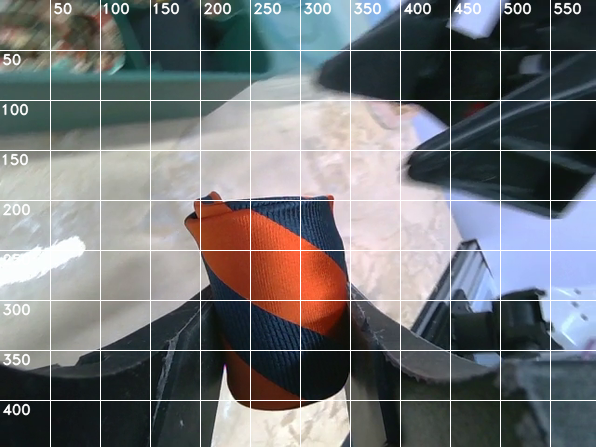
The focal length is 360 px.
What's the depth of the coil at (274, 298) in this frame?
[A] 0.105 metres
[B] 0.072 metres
[A] 0.105 metres
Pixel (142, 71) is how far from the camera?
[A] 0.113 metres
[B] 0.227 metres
[B] 0.227 metres
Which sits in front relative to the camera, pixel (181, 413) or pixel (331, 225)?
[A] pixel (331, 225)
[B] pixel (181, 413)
[B] pixel (181, 413)
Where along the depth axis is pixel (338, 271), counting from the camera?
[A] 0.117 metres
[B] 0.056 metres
[A] 0.117 metres
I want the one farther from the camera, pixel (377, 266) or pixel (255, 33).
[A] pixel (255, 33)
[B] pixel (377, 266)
[B] pixel (377, 266)
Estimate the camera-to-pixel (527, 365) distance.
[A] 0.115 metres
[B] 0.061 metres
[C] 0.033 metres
[C] 0.033 metres
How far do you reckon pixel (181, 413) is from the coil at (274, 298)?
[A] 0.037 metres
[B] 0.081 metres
[A] 0.037 metres
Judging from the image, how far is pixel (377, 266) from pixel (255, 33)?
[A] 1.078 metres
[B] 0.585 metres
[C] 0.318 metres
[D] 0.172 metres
[C] 0.318 metres
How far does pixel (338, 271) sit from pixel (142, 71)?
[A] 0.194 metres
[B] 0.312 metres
[A] 0.194 metres
